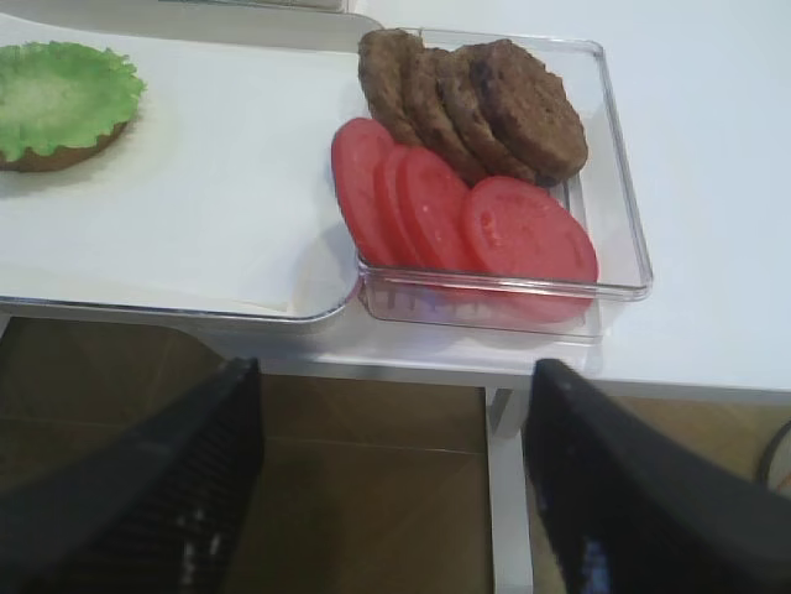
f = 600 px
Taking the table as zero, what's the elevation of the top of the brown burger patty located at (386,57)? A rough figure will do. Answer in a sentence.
It reaches 0.07 metres.
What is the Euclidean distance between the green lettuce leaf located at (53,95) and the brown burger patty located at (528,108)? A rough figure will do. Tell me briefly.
Approximately 0.28 metres.
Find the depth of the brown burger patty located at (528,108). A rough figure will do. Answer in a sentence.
I'd say 0.34 metres.
